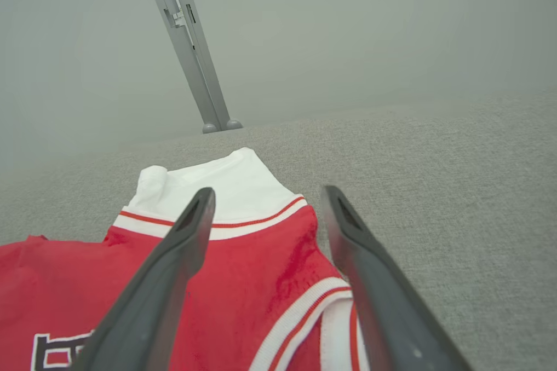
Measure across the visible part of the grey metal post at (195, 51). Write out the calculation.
True size ~ 7.5 cm
Edge pixels: (177, 58), (208, 47)
Apparent size = sqrt((208 - 177)**2 + (58 - 47)**2) = 33 px
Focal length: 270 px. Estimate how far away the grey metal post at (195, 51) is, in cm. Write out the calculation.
Distance from the camera = focal length * true size / apparent size = 270 * 7.5 / 33 = 61.4 cm
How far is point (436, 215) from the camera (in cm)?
18.3
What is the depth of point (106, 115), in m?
0.719
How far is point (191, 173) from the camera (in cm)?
27.9
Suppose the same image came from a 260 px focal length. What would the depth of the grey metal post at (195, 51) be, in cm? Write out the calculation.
Distance from the camera = focal length * true size / apparent size = 260 * 7.5 / 33 = 59.1 cm
